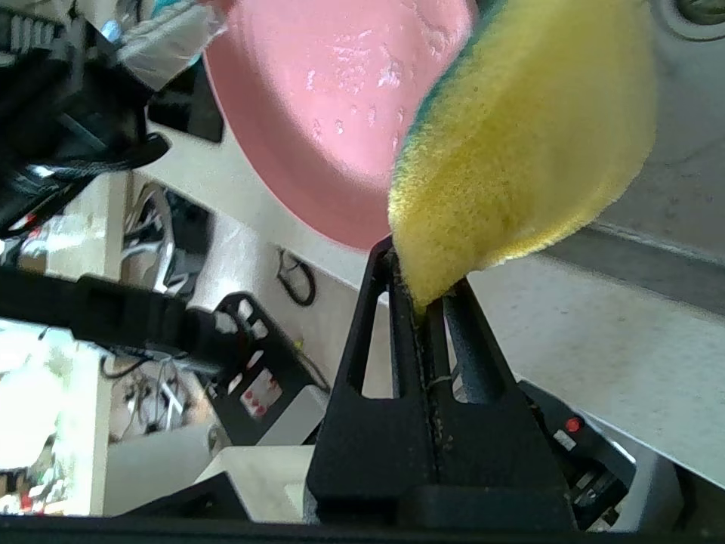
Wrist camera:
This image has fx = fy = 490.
Does the gap between the lens and pixel x=676, y=73 exceed 21 centimeters?
A. Yes
B. No
=> A
What depth would a depth sensor at the camera report for pixel x=679, y=133?
A. 24.1 centimeters
B. 50.7 centimeters
=> B
Pixel x=678, y=29 closer than pixel x=681, y=431?
A. Yes
B. No
=> B
Estimate the true distance between pixel x=624, y=323 and pixel x=587, y=330.
A. 4.4 centimeters
B. 2.7 centimeters
=> B
How far away from the viewer does pixel x=587, y=330 sit?
A. 36.1 centimeters
B. 21.2 centimeters
C. 105.0 centimeters
D. 61.6 centimeters
=> A
